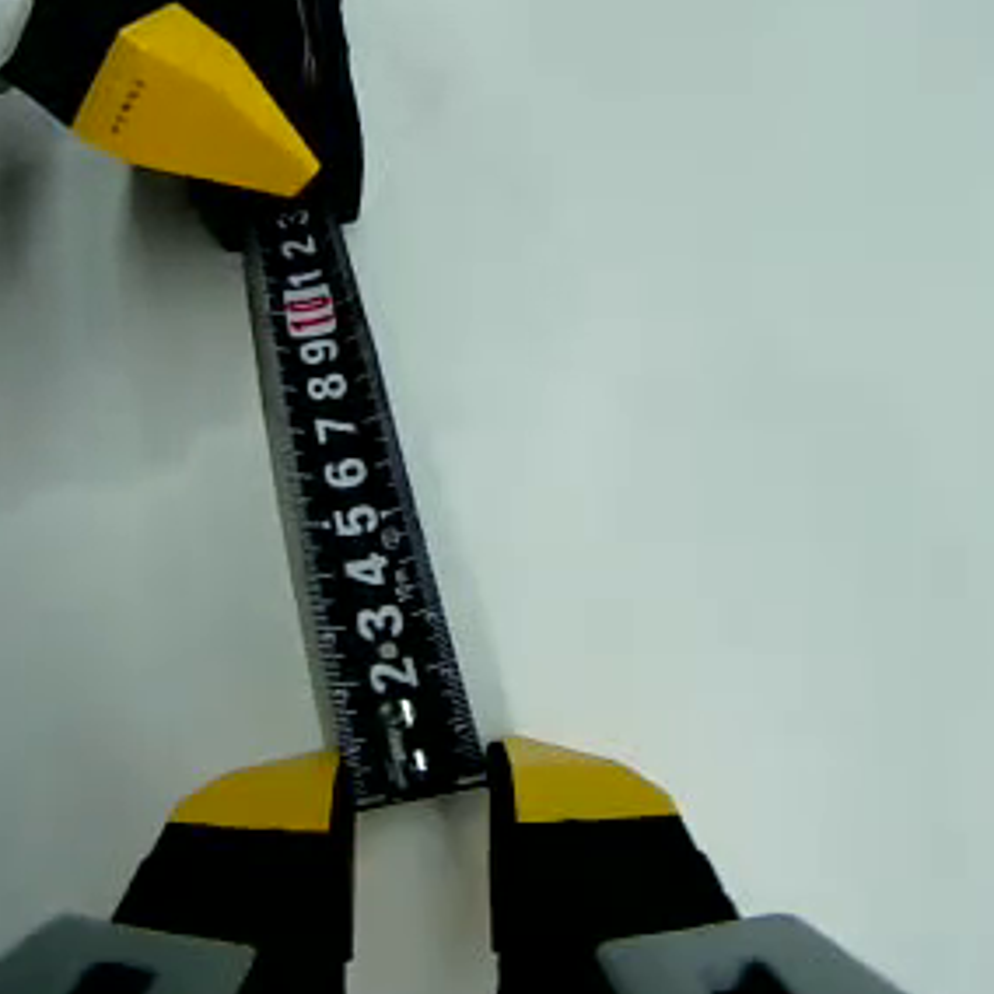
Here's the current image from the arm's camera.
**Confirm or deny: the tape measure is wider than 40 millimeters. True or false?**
False.

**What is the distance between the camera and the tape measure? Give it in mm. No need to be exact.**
119 millimeters.

